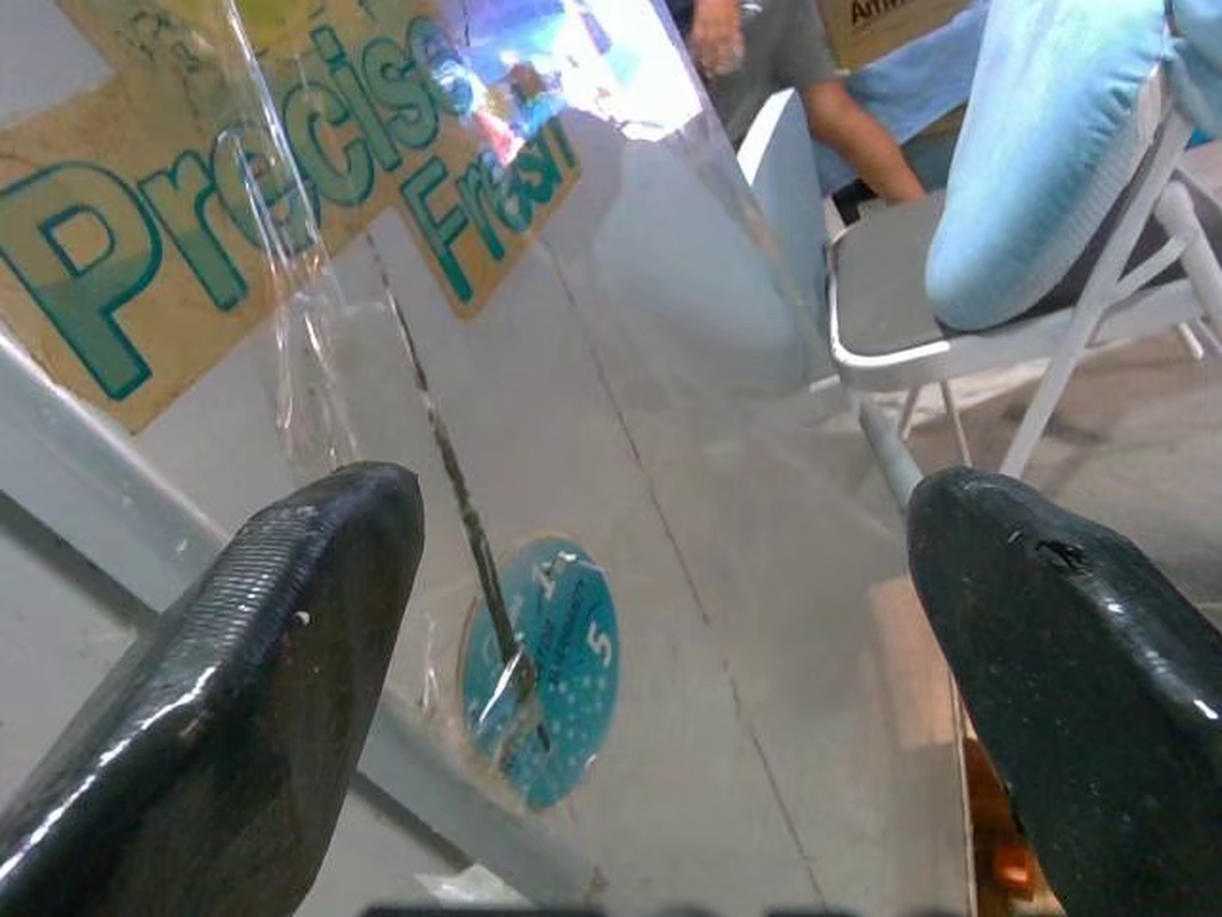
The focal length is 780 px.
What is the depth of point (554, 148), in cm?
31.1
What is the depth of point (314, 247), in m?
0.187
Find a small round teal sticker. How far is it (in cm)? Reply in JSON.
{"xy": [545, 740], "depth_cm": 21.7}
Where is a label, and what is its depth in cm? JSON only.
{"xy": [138, 266], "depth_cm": 15.2}
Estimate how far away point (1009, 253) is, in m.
0.648
